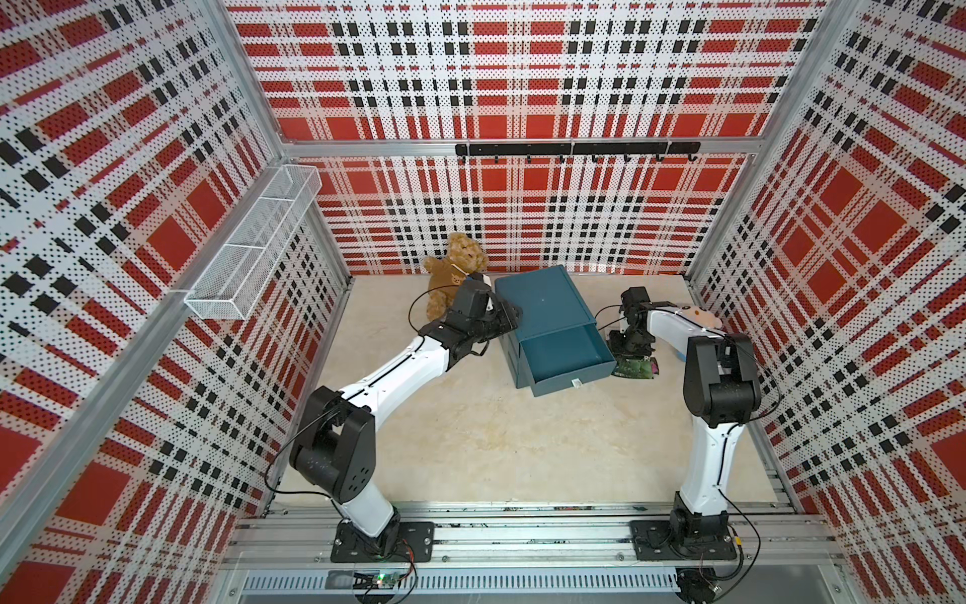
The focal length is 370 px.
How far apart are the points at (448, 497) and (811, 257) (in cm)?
95.1
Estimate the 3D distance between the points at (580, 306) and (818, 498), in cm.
65.1
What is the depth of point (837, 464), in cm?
74.6
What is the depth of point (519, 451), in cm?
87.2
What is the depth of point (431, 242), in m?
1.197
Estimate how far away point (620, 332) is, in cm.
95.8
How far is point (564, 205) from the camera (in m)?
1.093
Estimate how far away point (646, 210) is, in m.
1.100
